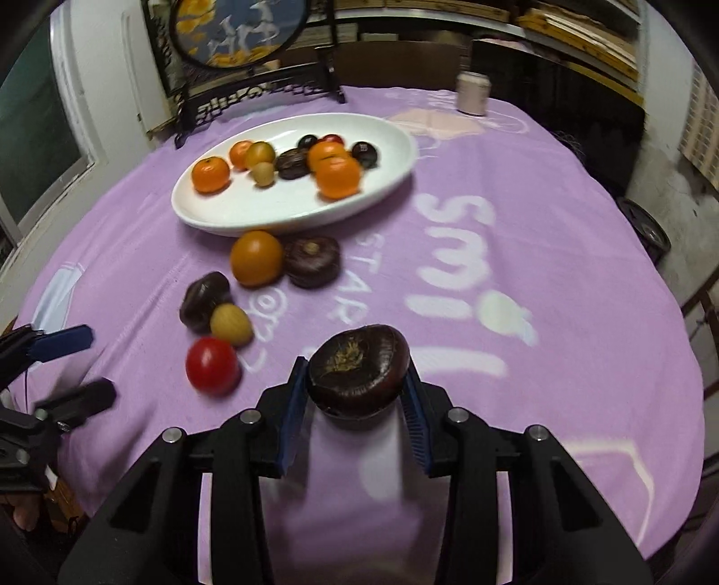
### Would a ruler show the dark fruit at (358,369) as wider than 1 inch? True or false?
true

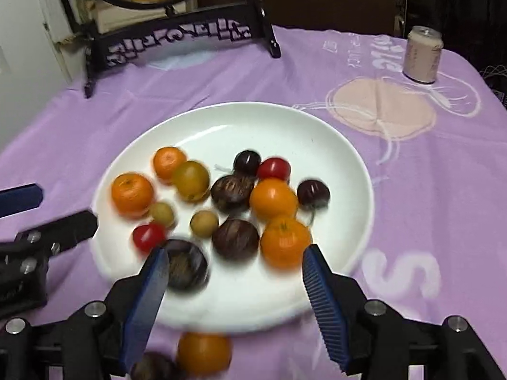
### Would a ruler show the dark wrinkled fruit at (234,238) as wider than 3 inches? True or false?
false

